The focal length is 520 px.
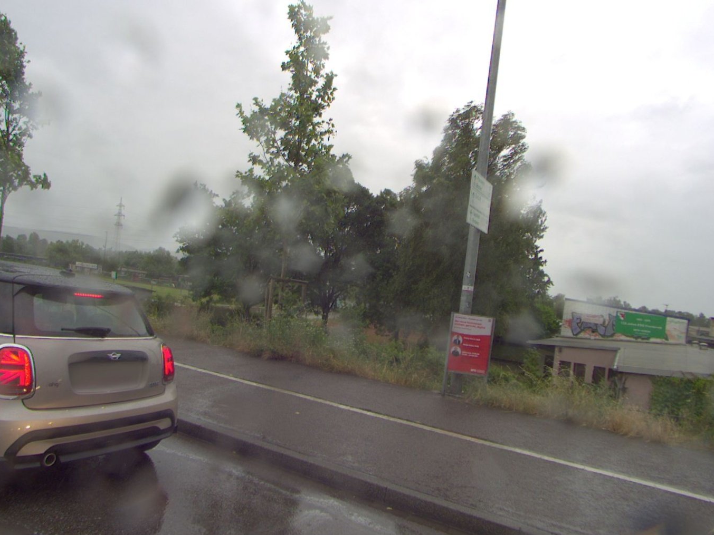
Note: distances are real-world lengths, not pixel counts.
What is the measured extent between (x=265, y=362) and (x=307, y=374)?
93 centimetres

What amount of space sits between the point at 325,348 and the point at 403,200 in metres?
25.3

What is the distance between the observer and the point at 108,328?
370 centimetres

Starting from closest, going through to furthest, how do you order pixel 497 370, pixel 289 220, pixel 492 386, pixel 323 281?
pixel 492 386, pixel 497 370, pixel 289 220, pixel 323 281

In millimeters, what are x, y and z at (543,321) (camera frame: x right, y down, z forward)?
(17934, 5074, 52074)

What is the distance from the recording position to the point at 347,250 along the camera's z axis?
48.6 m

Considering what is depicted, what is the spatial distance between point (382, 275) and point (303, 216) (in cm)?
3330

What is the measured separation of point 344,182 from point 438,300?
23441 millimetres

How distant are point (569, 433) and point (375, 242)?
3356 cm

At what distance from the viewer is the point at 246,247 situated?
142 feet

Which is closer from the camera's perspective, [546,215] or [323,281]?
[546,215]

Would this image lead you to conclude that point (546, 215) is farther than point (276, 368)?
Yes

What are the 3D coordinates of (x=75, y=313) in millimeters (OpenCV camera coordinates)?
(-2230, 347, 3933)

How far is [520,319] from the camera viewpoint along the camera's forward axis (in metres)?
50.4

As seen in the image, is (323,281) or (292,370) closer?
(292,370)

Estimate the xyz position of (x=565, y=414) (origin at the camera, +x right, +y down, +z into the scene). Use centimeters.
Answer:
(291, 200, 749)

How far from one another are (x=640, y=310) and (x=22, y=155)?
51374 millimetres

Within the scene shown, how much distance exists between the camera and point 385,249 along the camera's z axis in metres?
38.5

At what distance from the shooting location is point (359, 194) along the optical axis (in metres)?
41.2

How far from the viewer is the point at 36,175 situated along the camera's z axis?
16.1 m

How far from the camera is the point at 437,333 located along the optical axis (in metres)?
34.2

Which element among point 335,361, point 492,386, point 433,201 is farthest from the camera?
point 433,201

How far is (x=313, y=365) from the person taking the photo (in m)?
9.21
